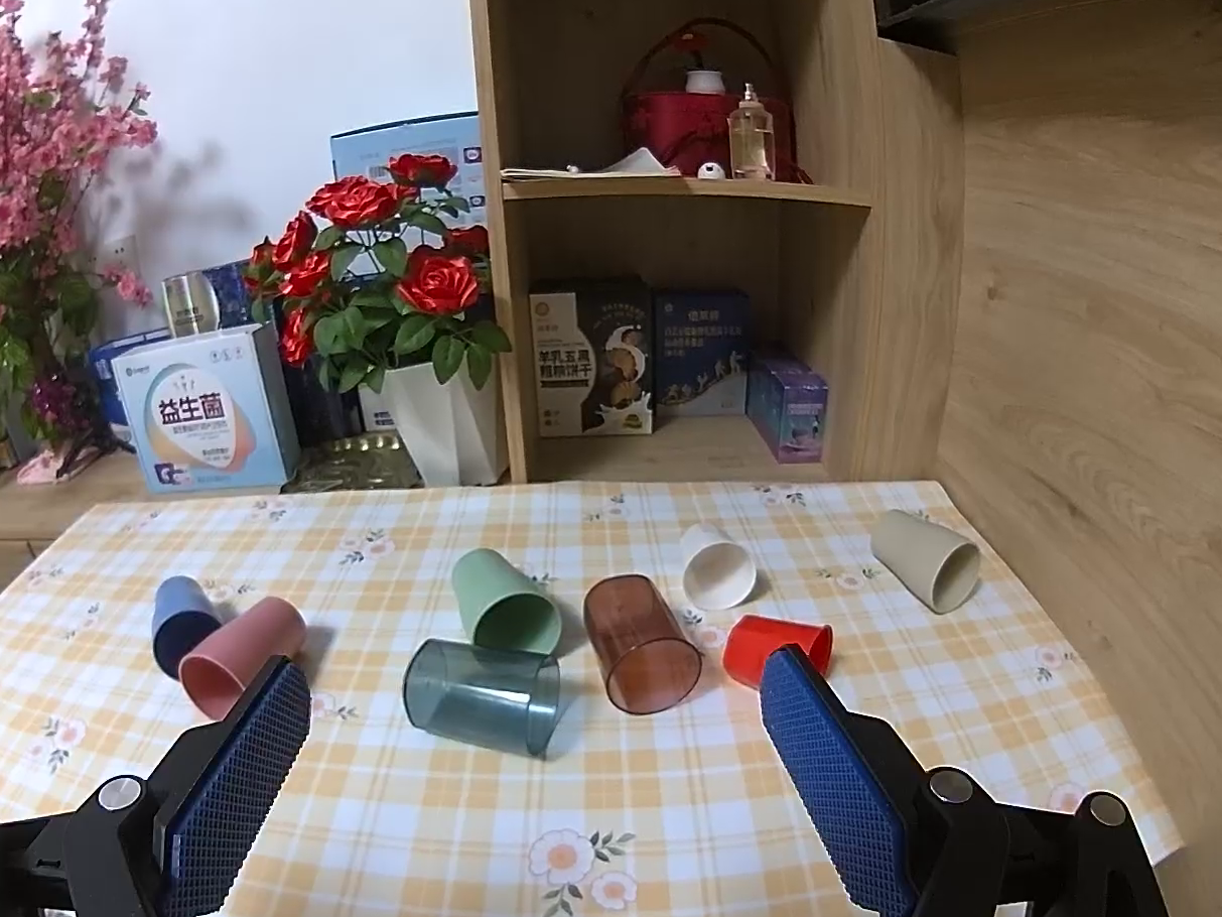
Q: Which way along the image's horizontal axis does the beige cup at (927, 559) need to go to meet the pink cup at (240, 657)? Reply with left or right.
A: left
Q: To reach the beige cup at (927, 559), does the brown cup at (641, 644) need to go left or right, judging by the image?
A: right
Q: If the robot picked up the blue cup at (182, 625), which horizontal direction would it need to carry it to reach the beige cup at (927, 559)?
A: right
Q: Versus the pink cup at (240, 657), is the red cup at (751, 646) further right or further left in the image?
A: right
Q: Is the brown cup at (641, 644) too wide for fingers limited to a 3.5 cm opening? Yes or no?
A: yes
